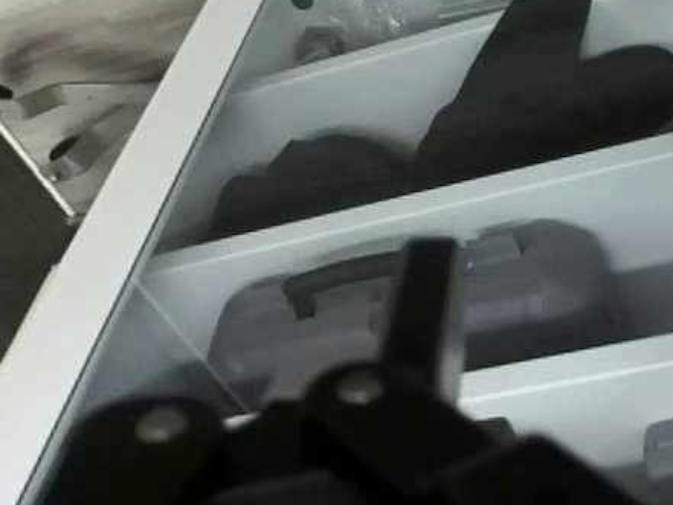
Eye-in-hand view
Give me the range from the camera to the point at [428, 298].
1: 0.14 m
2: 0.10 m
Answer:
1
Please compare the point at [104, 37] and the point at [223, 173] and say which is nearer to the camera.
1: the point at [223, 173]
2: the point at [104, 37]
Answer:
1
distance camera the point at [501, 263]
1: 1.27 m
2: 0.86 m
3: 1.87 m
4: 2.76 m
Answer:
2
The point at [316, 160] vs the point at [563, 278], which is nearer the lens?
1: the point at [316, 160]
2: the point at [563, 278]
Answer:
2
